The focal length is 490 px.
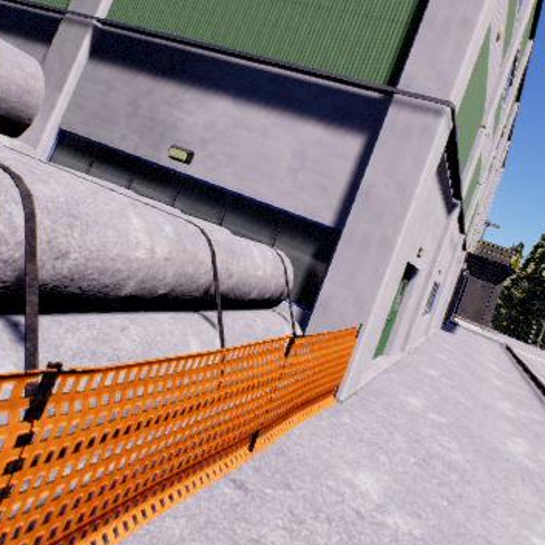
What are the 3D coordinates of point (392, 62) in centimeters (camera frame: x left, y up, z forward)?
(-215, 374, 820)

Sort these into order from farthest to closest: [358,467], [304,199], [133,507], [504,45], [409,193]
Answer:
[504,45], [304,199], [409,193], [358,467], [133,507]

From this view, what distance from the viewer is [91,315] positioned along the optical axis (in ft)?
14.1

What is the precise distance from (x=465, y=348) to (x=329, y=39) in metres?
20.9

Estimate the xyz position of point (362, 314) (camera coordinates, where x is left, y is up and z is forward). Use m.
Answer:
(-1.45, -0.61, 7.99)

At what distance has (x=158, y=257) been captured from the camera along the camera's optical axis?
470 centimetres

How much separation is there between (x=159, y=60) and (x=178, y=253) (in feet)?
22.3

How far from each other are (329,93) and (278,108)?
1015mm

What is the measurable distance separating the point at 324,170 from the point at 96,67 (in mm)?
5982

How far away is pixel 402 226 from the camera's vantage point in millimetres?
7805

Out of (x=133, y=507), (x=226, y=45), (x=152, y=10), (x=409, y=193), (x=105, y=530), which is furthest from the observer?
(x=152, y=10)

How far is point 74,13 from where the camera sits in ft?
35.2

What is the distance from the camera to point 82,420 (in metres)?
2.55

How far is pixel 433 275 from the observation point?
15.2 m

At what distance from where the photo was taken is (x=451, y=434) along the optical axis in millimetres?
8940

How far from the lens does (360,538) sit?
4604 mm

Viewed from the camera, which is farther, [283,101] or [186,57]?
[186,57]

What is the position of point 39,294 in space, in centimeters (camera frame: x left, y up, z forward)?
(163, -12, 367)

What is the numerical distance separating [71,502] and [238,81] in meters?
8.22

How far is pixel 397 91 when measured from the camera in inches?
310

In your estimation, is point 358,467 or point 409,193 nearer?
point 358,467

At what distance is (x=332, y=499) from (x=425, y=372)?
954 cm
